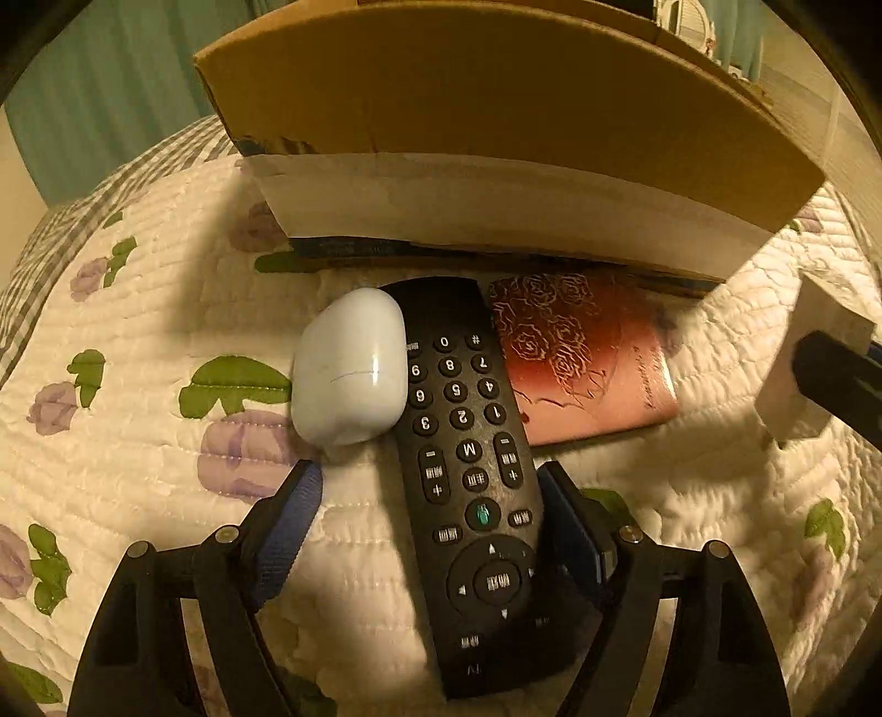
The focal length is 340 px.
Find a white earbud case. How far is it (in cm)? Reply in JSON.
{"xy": [350, 367], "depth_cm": 8.6}
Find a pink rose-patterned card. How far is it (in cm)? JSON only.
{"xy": [585, 359], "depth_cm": 10.7}
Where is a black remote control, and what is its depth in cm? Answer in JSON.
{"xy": [469, 475], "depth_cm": 8.9}
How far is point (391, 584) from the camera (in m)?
0.083
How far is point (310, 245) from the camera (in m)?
0.113
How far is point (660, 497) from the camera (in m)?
0.087
